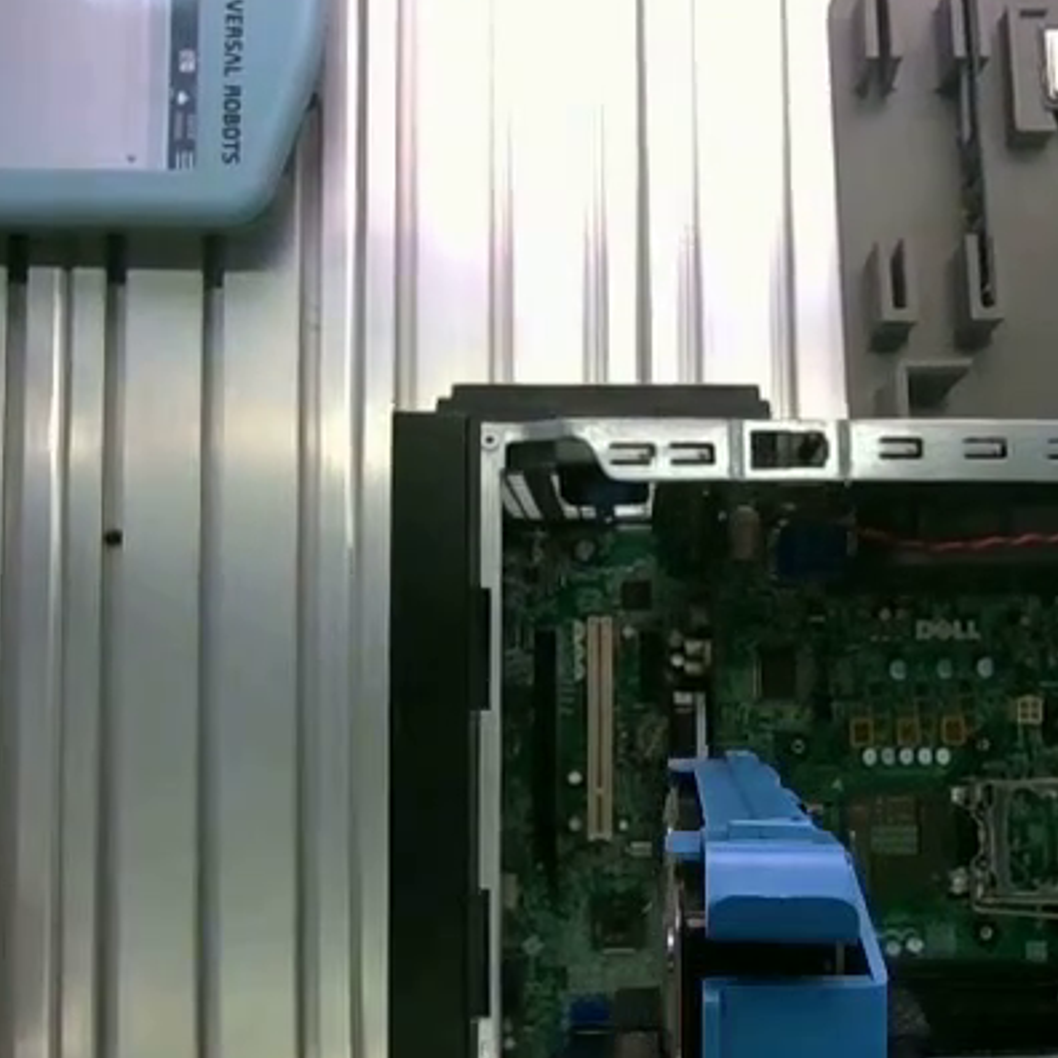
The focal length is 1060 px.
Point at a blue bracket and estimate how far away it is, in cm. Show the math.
Location: (792, 1045)
Opposite edges: (700, 993), (884, 977)
Span in the image = sqrt((884 - 700)^2 + (993 - 977)^2) = 185 px
Real span: about 2.1 cm
Depth = focal length * real span / span in the image = 1060 * 2.1 / 185 = 12.0 cm
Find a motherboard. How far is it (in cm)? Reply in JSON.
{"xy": [936, 717], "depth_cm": 42.5}
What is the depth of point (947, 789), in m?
0.423
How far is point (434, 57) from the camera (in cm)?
45.2
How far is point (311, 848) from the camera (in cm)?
42.8
